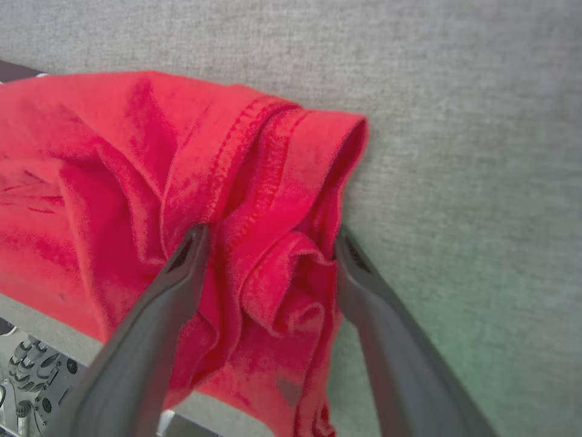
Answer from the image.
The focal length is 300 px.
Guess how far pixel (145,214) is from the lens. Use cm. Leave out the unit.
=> 11.6
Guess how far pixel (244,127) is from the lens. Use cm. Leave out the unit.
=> 8.7
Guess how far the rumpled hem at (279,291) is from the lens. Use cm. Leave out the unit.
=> 9.2
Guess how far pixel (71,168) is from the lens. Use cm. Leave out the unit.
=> 11.7
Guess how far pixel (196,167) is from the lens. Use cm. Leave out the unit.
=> 9.3
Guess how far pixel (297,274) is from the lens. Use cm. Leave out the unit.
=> 10.2
